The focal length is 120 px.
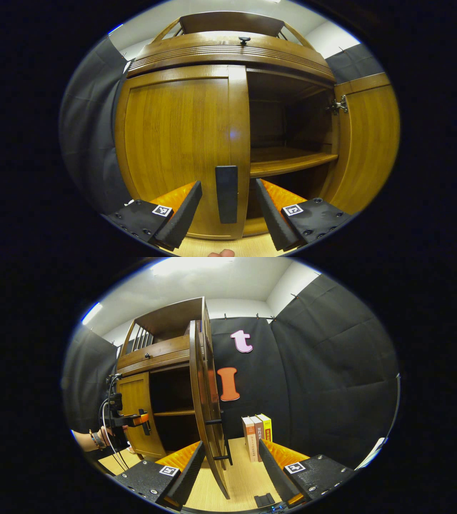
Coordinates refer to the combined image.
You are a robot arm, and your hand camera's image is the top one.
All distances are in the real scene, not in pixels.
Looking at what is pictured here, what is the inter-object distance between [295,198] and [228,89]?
204 mm

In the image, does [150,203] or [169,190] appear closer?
[150,203]

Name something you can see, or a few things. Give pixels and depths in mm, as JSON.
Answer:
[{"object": "shoe cabinet", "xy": [185, 143], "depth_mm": 185}]

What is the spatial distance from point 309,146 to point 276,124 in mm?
245

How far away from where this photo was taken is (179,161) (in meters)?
0.183

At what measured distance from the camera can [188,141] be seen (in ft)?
0.607

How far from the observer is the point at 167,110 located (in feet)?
0.593

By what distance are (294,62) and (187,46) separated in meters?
0.251

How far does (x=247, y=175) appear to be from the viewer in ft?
0.628

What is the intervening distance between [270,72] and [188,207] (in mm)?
286

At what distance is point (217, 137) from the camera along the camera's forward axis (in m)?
0.189

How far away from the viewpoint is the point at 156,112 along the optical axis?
0.586ft

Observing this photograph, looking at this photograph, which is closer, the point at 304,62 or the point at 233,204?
the point at 233,204

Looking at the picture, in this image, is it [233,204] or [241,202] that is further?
[241,202]

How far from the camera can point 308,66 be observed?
0.633 ft

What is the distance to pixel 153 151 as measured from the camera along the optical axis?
17.9cm

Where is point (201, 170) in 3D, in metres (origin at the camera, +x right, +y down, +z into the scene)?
(-0.046, 0.080, 0.187)

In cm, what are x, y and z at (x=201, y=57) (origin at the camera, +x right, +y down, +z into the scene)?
(-5.1, -16.5, 17.9)
